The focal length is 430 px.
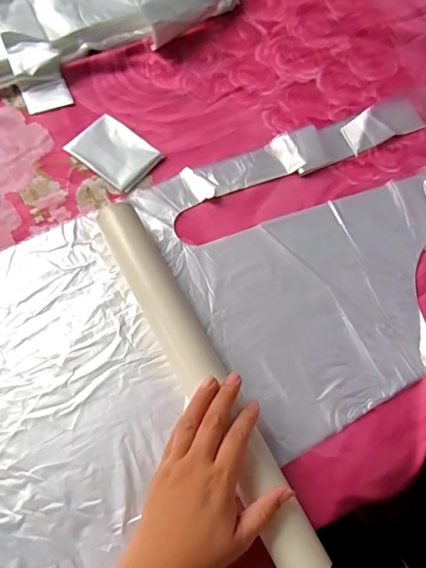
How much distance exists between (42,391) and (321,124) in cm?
41.4

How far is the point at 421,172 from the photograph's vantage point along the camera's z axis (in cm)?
47.8

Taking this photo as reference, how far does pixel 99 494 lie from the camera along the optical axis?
0.346 meters

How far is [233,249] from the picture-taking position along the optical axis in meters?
0.445

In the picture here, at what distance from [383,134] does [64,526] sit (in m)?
0.512

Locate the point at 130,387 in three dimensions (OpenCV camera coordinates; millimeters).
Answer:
(-74, 95, 385)

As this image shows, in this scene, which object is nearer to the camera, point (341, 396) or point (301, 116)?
point (341, 396)

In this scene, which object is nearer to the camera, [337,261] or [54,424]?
[54,424]

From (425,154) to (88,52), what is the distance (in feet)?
1.323

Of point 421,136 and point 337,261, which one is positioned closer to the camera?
point 337,261

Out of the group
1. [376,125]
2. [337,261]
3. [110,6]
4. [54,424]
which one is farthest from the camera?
[110,6]

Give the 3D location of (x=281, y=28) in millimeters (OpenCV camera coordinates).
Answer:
(88, -314, 573)

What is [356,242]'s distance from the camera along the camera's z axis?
0.450 metres

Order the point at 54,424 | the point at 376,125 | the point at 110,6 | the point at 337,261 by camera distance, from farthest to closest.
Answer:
the point at 110,6 > the point at 376,125 > the point at 337,261 > the point at 54,424

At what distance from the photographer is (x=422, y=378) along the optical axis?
38.2cm

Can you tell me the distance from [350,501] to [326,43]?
0.534 metres

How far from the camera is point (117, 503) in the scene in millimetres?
343

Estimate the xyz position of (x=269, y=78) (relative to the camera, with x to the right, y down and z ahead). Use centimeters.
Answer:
(6.9, -24.0, 54.0)

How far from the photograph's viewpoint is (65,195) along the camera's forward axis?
0.468m

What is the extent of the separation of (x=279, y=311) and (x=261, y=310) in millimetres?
18

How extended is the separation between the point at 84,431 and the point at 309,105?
1.416 feet

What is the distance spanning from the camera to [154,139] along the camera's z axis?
1.632ft

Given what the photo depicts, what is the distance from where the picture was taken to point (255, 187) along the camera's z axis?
0.476 m
